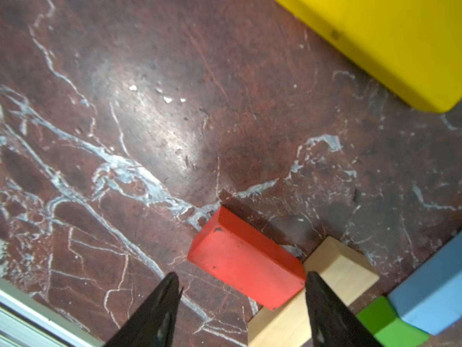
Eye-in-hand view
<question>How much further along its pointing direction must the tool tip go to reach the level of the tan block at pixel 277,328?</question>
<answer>~0.5 centimetres.</answer>
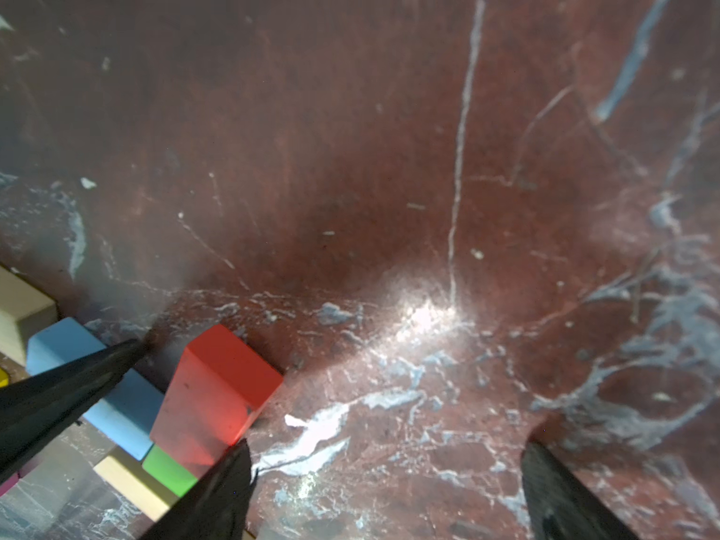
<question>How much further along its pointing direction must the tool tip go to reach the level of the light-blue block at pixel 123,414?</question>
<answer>~2.9 centimetres.</answer>
